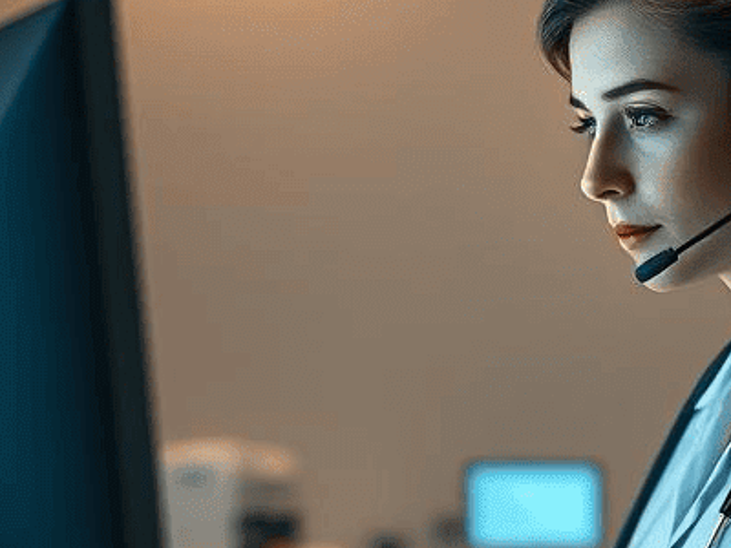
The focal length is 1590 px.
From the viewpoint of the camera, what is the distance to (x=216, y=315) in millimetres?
4192

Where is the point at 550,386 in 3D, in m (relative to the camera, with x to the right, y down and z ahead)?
(0.49, 0.30, 4.17)

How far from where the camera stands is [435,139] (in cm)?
419

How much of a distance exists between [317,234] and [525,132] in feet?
2.00

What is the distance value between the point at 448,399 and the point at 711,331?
72 cm

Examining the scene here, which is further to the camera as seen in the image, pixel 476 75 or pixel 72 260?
pixel 476 75

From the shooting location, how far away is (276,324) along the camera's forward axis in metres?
4.19

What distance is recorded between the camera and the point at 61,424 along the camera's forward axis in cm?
73

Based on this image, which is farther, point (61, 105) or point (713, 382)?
point (713, 382)

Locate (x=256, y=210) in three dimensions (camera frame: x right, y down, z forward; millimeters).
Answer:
(-282, -164, 4192)

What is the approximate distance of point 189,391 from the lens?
4.19 metres

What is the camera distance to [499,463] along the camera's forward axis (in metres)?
4.00

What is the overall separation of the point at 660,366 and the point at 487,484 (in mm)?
578

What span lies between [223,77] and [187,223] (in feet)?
1.29

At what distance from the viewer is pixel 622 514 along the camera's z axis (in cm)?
410

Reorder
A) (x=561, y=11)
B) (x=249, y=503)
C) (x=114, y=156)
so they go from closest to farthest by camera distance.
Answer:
(x=114, y=156)
(x=561, y=11)
(x=249, y=503)

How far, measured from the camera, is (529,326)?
418cm

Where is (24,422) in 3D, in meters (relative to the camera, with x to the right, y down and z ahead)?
(-0.16, 0.07, 0.76)

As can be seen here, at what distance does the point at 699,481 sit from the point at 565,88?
2.76 m

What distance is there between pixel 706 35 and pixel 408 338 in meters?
2.96

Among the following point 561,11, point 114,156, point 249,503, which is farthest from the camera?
point 249,503

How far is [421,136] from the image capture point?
13.7ft

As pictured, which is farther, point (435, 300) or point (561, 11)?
point (435, 300)
